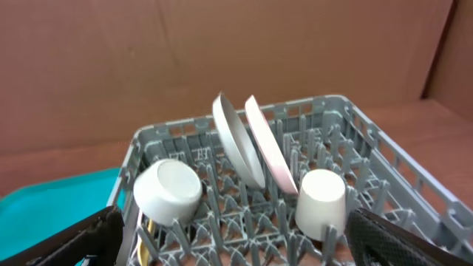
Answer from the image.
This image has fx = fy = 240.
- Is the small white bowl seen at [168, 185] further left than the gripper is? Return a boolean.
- true
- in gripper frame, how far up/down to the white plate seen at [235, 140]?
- down 8.6 cm
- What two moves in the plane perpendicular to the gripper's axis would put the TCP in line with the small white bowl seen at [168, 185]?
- left 10.5 cm, down 16.1 cm
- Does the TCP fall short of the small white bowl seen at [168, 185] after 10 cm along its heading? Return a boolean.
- true
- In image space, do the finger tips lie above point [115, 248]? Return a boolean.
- true
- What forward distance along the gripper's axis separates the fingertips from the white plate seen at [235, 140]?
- roughly 24.3 cm
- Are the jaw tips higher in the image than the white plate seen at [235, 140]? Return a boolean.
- false
